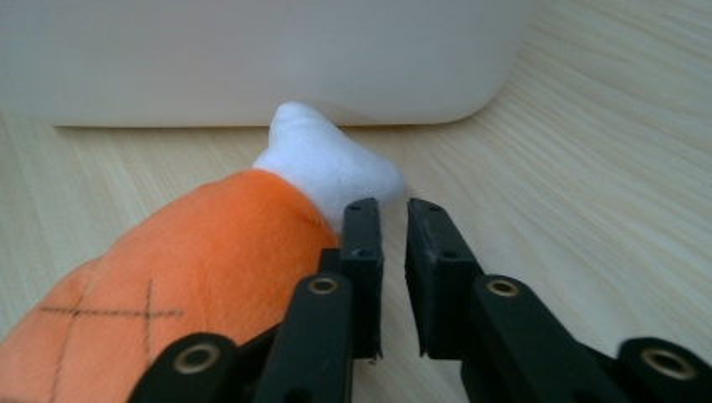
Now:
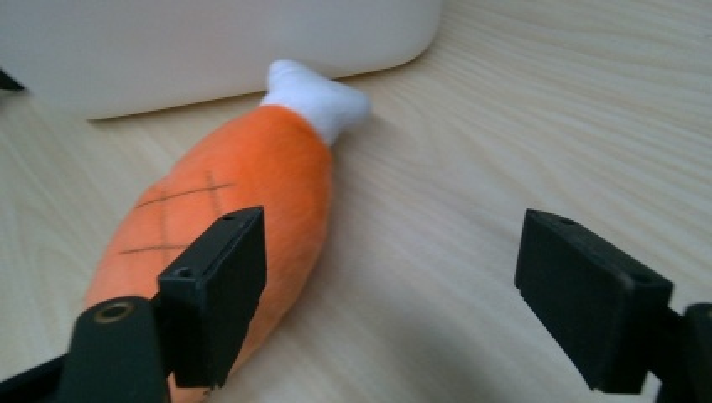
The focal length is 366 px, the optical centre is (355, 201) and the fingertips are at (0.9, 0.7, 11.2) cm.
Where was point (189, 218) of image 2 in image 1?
[101, 364]
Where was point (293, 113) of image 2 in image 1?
[295, 191]
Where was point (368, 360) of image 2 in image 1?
out of view
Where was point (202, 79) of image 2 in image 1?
[192, 104]
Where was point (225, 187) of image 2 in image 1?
[170, 316]
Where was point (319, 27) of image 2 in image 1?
[351, 68]
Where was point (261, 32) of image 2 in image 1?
[272, 63]
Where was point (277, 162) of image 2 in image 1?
[257, 278]
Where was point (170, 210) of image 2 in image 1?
[77, 340]
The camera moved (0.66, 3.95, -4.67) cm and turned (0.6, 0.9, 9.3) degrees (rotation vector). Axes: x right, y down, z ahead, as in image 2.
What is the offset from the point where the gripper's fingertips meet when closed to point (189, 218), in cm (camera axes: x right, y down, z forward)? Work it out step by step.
Match in image 1: (101, 364)
Lens distortion: small
With the camera's turn undone = (101, 364) rotated by (-0.6, -0.9, -9.3) degrees = (122, 410)
Parallax in y = 410 − 218 = 192 px
Pixels from centre = 410 − 201 = 209 px
Depth = (focal length × move down − pixels from centre × move ahead) / parallax = (366 × 3.95 − 209 × (-4.67)) / 192 = (1445.7 − (-976.03)) / 192 = 2421.73 / 192 = 12.6 cm
Right of the camera = (x − centre x) × depth / focal length = (189 − 355) × 12.6 / 366 = -5.7 cm
Down from the camera = (y − centre y) × depth / focal length = (218 − 201) × 12.6 / 366 = 0.6 cm
From the fingertips = (right, down, depth) − fingertips = (-5.7, 0.6, 12.6) − (0.9, 0.7, 11.2) = (-6.6, -0.1, 1.4) cm
Is that point where the fingertips would close? no
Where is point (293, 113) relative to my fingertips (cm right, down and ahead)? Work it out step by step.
Match in image 1: (295, 191)
Lens distortion: small
With the camera's turn undone = (295, 191) rotated by (-0.6, -0.9, -9.3) degrees = (289, 205)
Parallax in y = 205 − 113 = 92 px
Pixels from centre = 205 − 201 = 4 px
Depth = (focal length × move down − pixels from centre × move ahead) / parallax = (366 × 3.95 − 4 × (-4.67)) / 92 = (1445.7 − (-18.68)) / 92 = 1464.38 / 92 = 15.9 cm
Right of the camera = (x − centre x) × depth / focal length = (293 − 355) × 15.9 / 366 = -2.7 cm
Down from the camera = (y − centre y) × depth / focal length = (113 − 201) × 15.9 / 366 = -3.8 cm
From the fingertips = (right, down, depth) − fingertips = (-2.7, -3.8, 15.9) − (0.9, 0.7, 11.2) = (-3.6, -4.5, 4.7) cm
Is that point where the fingertips would close? no
